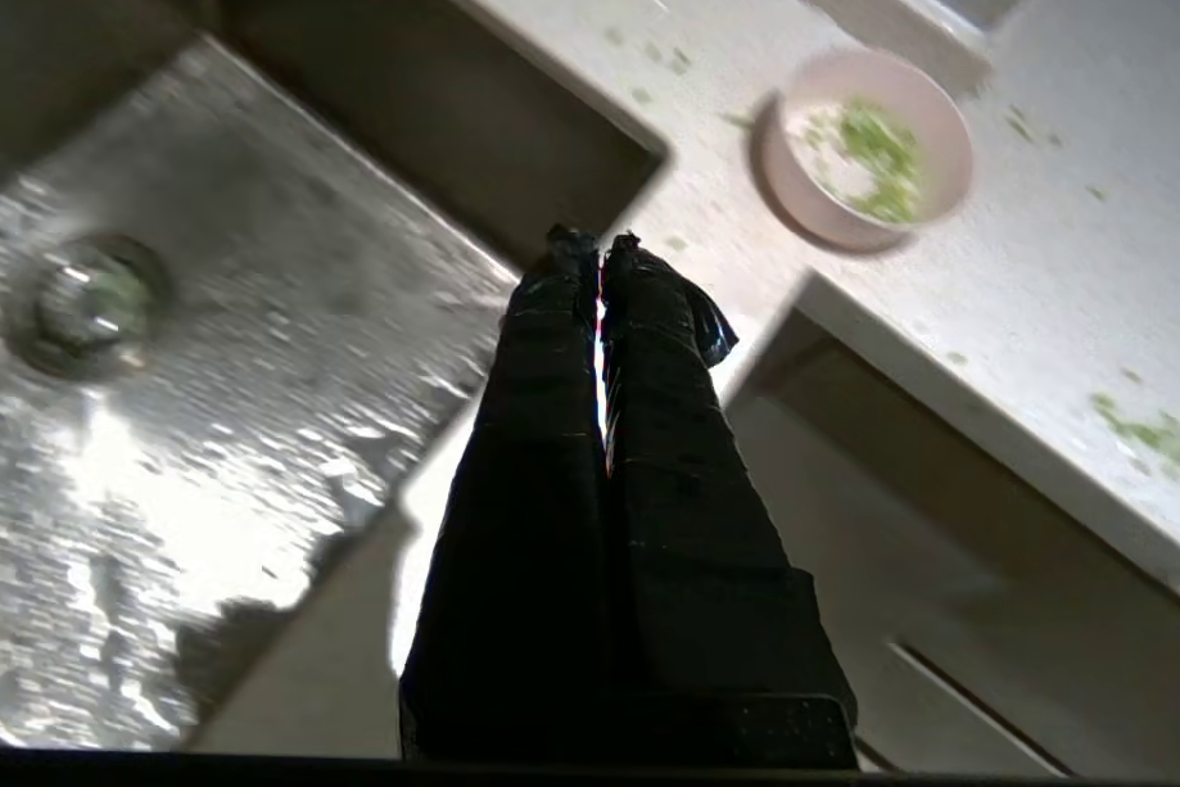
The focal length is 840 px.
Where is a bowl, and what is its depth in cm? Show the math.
Position in the image: (853, 76)
Edges: (794, 80), (935, 222)
Size in the image = sqrt((935 - 794)^2 + (222 - 80)^2) = 200 px
Actual size: about 11.9 cm
Depth = focal length * actual size / size in the image = 840 * 11.9 / 200 = 50.0 cm
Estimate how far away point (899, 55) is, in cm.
53.2
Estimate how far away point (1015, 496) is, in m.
0.520
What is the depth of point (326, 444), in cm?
60.7
